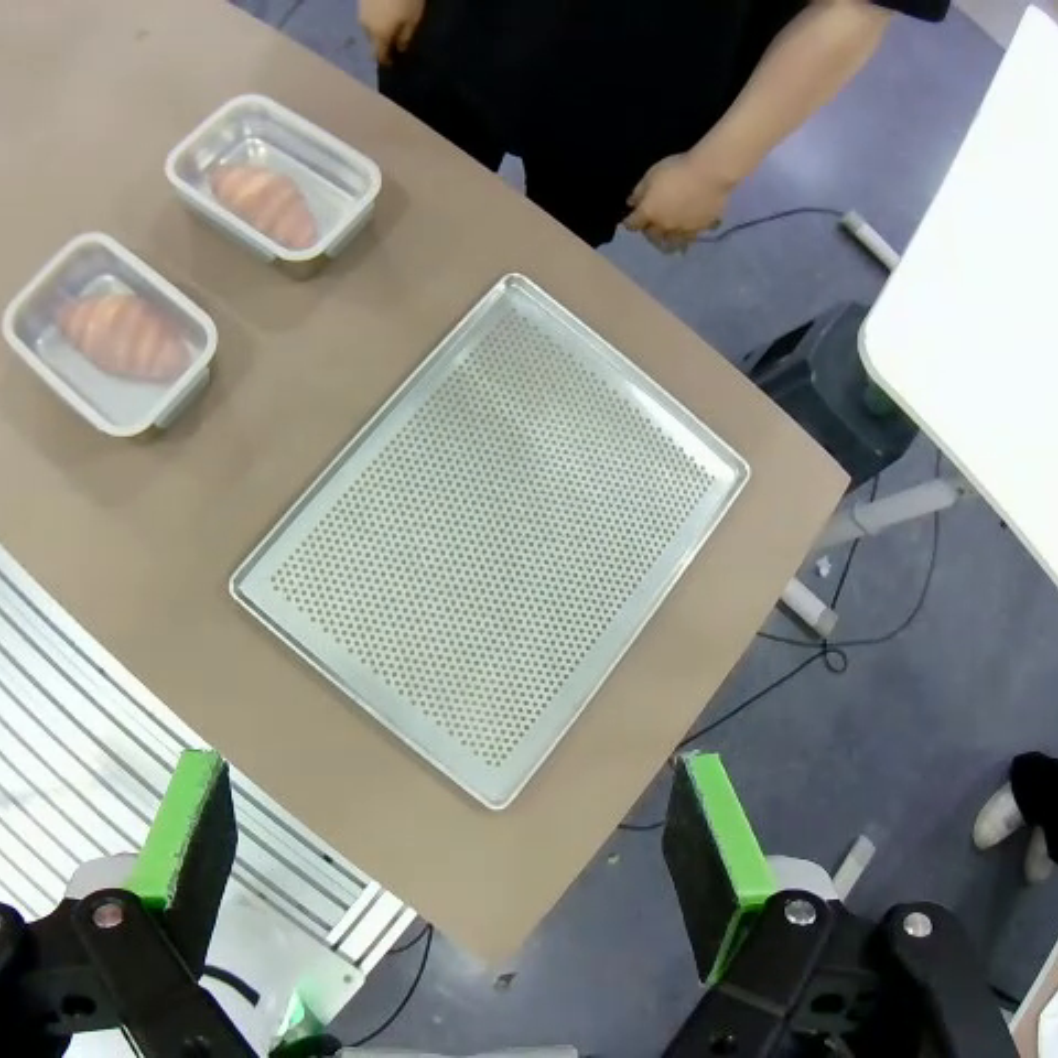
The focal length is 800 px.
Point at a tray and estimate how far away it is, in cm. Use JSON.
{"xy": [477, 560], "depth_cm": 70.3}
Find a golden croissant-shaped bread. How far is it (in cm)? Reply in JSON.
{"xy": [261, 197], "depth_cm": 68.3}
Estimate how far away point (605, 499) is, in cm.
72.6
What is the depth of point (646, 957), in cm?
152.0
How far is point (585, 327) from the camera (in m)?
0.74
